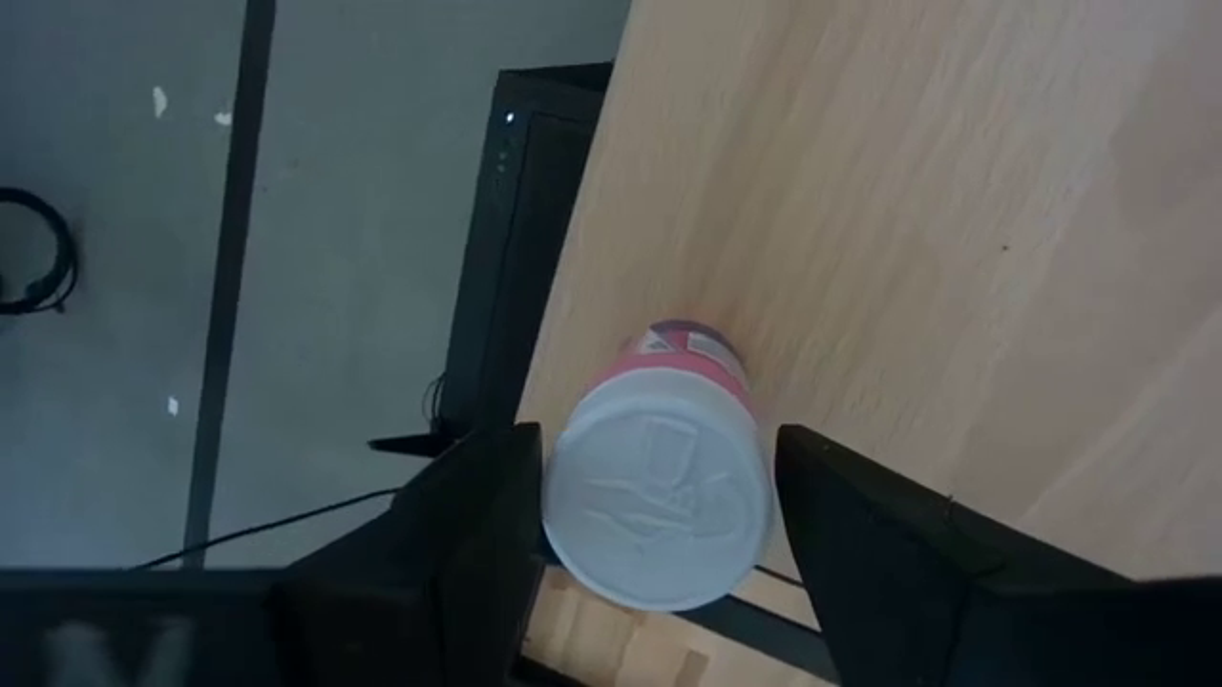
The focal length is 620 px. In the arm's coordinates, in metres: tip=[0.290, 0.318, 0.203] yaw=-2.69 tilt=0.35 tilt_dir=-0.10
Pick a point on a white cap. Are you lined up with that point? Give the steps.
White cap: pixel (657, 500)
Going straight down, the gripper lands at: (672, 457)
Gap right in the image ≈ 0.000 m
Gap up in the image ≈ -0.004 m
Image right, in the arm's axes = (cos(yaw), sin(yaw)) = (cos(-2.69), sin(-2.69)) = (-0.900, -0.436)
Image up, in the arm's axes = (-sin(yaw), cos(yaw)) = (0.436, -0.900)
Move = gap right * image right + gap up * image up = 0.000 * (-0.900, -0.436) + (-0.004) * (0.436, -0.900) = (-0.002, 0.004) m
New position = tip + move = (0.290, 0.318) + (-0.002, 0.004) = (0.288, 0.322) m
Length of the move = sqrt((-0.002)^2 + 0.004^2) = 0.004 m
Lined up (within 0.02 m)? 0.004 < 0.02, so yes
